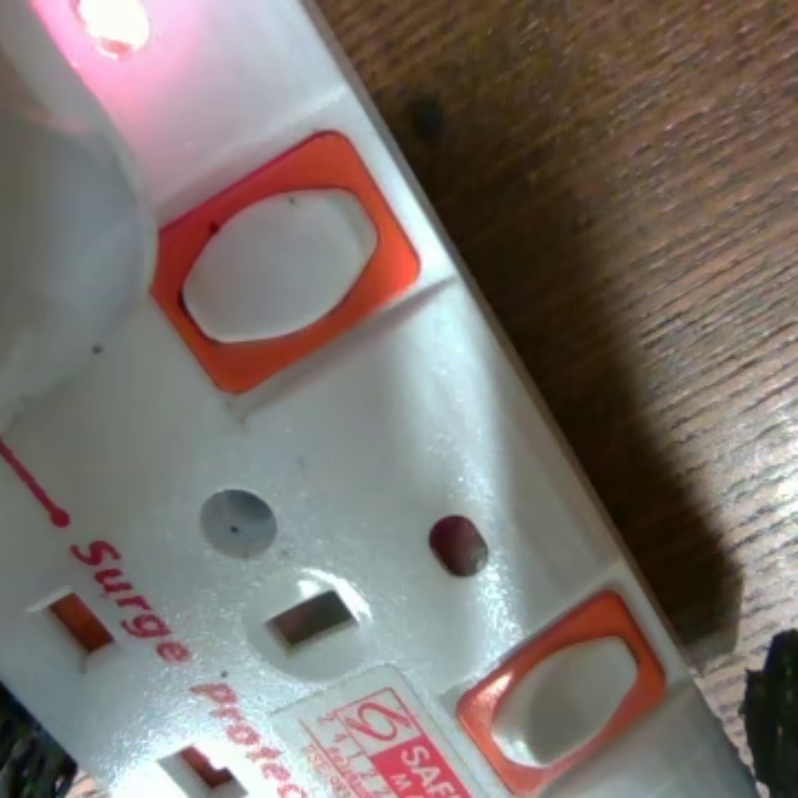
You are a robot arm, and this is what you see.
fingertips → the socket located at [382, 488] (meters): 0.038
